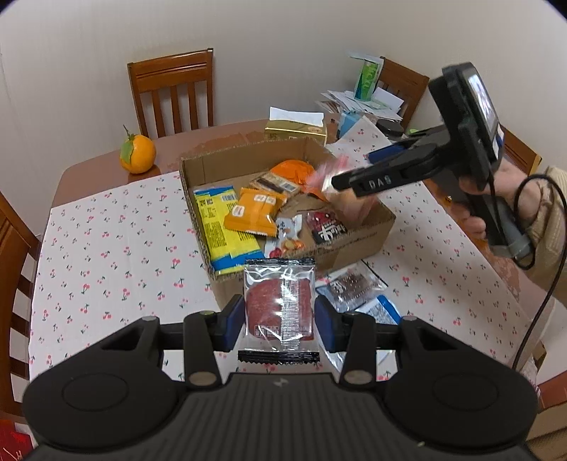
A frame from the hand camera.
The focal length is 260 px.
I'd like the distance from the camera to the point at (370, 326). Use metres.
0.09 m
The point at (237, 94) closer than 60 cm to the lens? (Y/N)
N
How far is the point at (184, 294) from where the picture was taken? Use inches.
13 in
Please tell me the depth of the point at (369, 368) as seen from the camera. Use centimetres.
6 cm
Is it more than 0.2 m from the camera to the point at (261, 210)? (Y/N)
Y
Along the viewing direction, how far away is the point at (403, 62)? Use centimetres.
114 cm
